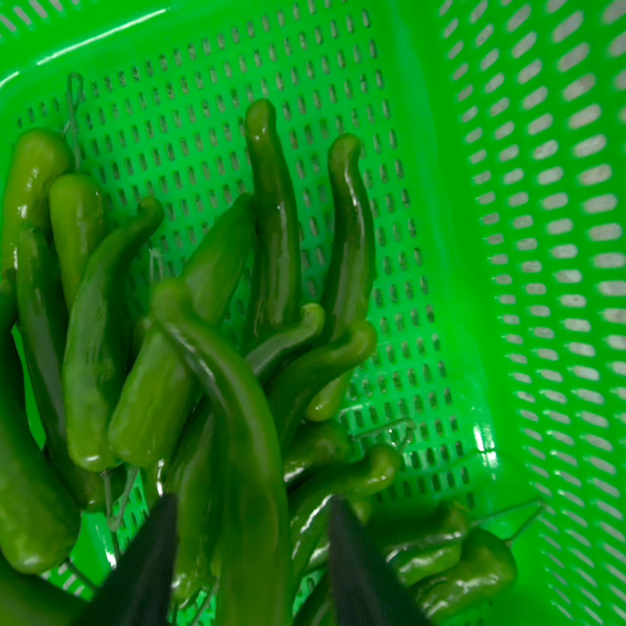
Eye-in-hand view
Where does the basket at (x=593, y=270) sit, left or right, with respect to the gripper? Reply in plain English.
Compared with the jaws, the basket at (x=593, y=270) is off to the right.

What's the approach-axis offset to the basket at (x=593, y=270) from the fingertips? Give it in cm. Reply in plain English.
Looking down the gripper's axis, the fingertips are behind the basket at (x=593, y=270) by 3.1 cm.

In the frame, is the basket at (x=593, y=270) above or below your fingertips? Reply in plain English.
The basket at (x=593, y=270) appears above the fingertips in the frame.

